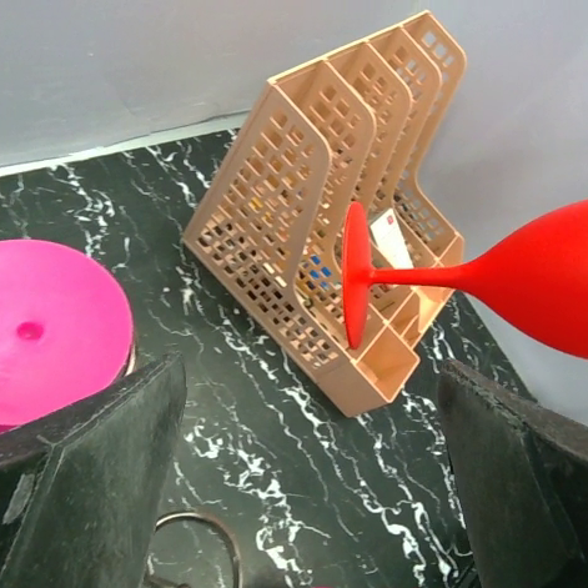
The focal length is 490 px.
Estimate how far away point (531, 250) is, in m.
0.214
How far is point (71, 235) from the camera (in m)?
0.557
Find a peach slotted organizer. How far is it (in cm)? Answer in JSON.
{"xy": [338, 130], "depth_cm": 50.4}
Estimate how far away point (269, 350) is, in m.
0.625
